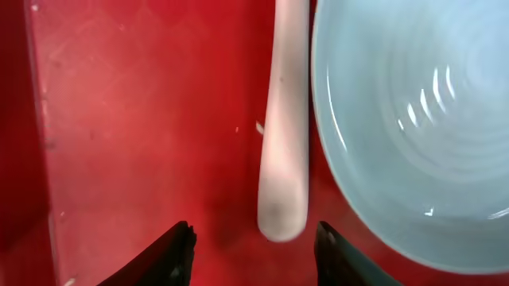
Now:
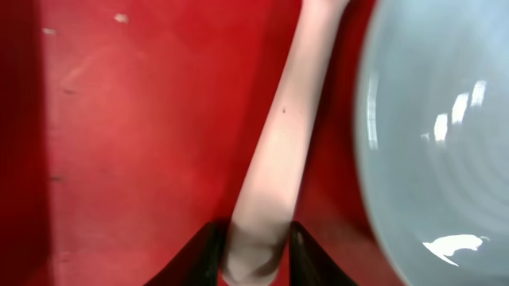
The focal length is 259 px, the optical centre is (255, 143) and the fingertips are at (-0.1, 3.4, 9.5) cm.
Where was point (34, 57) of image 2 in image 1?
[25, 32]
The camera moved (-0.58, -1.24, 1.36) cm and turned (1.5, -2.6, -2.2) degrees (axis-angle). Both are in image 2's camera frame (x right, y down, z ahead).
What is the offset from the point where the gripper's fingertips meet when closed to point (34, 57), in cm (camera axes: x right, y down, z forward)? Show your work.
Same point in image 1: (25, 32)
Lens distortion: small
Corrected for the turn = (25, 32) rotated by (-1.5, 2.6, 2.2) degrees = (52, 36)
Parallax in y = 36 - 57 = -21 px
Pixels from centre = 36 - 143 = -107 px
Depth = (focal length × move down - pixels from centre × move ahead) / parallax = (259 × (-1.24) - (-107) × 1.36) / (-21) = (-321.16 - (-145.52)) / (-21) = -175.64 / (-21) = 8.4 cm
Right of the camera = (x - centre x) × depth / focal length = (34 - 255) × 8.4 / 259 = -7.2 cm
Down from the camera = (y - centre y) × depth / focal length = (57 - 143) × 8.4 / 259 = -2.8 cm
Offset = (right, down, depth) - fingertips = (-7.2, -2.8, 8.4) - (-0.1, 3.4, 9.5) = (-7.1, -6.2, -1.1) cm
If I closed now, would that point be between the fingertips? no
